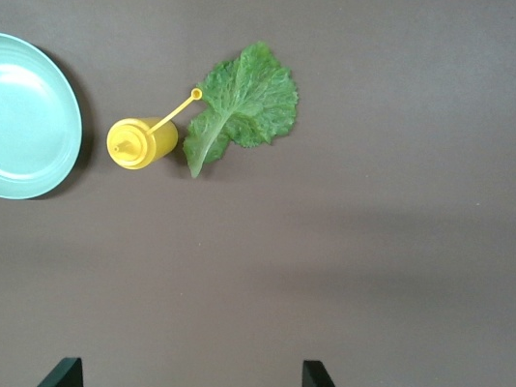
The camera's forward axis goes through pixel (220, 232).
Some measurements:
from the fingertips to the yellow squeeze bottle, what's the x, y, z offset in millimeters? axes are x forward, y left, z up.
(177, 65, 143)
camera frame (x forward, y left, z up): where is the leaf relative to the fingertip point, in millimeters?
(285, -46, 231)
